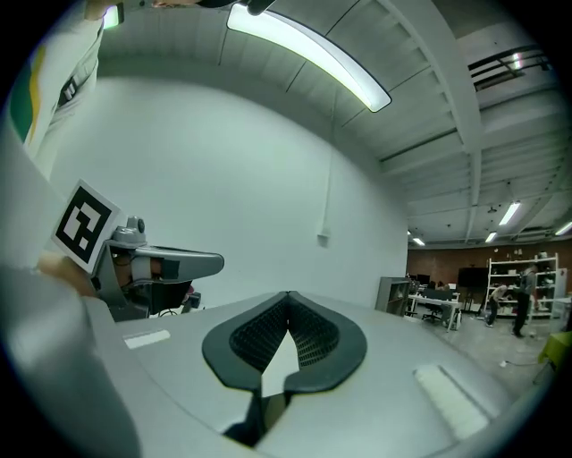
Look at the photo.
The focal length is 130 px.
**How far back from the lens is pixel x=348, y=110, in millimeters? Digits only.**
1050

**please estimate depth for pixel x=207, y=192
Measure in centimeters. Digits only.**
67.6

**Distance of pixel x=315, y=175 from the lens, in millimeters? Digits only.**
1028

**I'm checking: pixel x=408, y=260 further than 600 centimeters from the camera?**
no

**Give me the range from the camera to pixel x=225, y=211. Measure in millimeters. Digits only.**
715

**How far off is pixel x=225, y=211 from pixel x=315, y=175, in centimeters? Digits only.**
72.8

